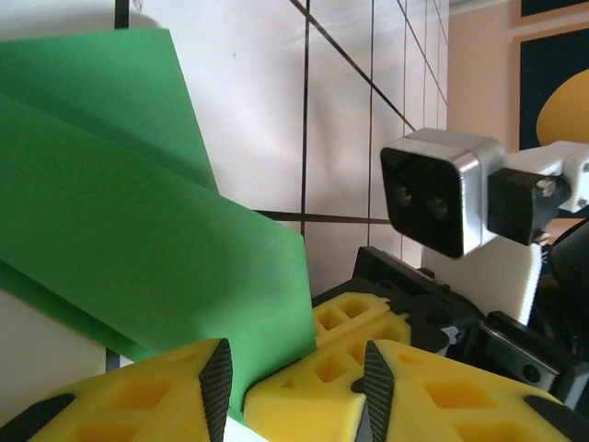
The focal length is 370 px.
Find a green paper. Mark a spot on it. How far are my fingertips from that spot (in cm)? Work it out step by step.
Where the fingertips would meet: pixel (298, 355), depth ≈ 9.4 cm
Green paper: pixel (172, 264), depth ≈ 9.2 cm
Forward = object depth - fingertip depth = 9.2 - 9.4 = -0.2 cm
Right of the fingertips ≈ -3.2 cm
Down from the fingertips ≈ -2.4 cm
Distance = sqrt(forward^2 + right^2 + down^2) = sqrt((-0.2)^2 + (-3.2)^2 + (-2.4)^2) = 4.0 cm
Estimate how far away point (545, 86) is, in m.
0.61
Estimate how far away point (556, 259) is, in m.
0.18
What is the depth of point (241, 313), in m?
0.11
